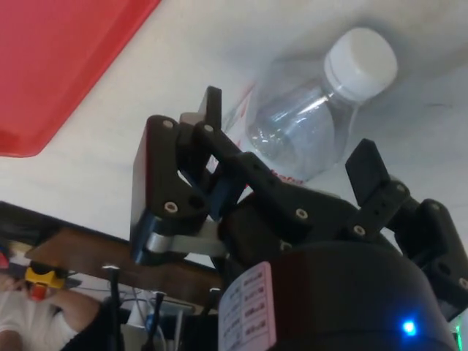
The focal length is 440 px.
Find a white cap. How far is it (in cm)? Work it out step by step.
Location: (362, 62)
Endpoints: (336, 90), (385, 40)
Apparent size = sqrt((385 - 336)**2 + (90 - 40)**2) = 70 px
Physical size ~ 3.4 cm
Depth = focal length * physical size / apparent size = 440 * 3.4 / 70 = 21.4 cm
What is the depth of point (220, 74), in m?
0.29
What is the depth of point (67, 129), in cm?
38.8
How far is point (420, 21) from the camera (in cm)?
22.7
